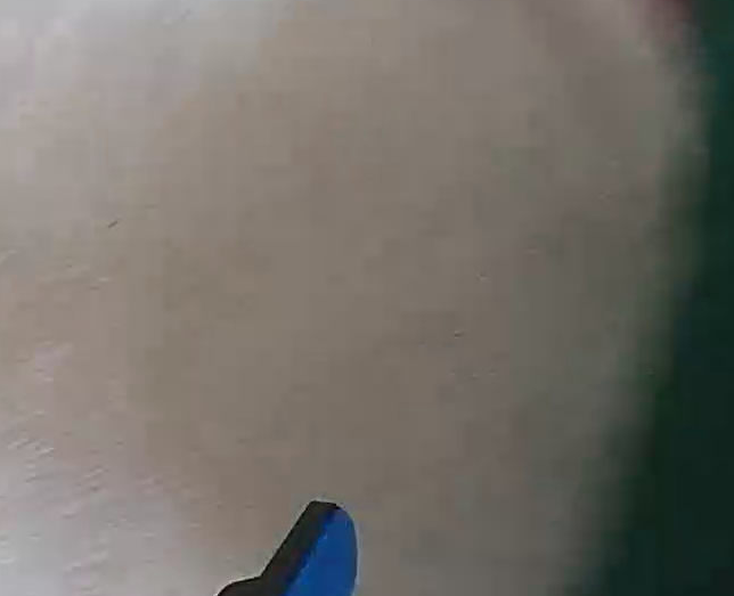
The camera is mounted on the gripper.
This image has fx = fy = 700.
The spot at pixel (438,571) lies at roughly 195 millimetres from the camera.
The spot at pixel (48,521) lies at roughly 188 millimetres from the camera.
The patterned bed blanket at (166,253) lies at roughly 207 millimetres from the camera.
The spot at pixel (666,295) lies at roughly 219 millimetres from the camera.
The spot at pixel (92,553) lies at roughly 188 millimetres from the camera.
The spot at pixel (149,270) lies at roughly 205 millimetres from the camera.
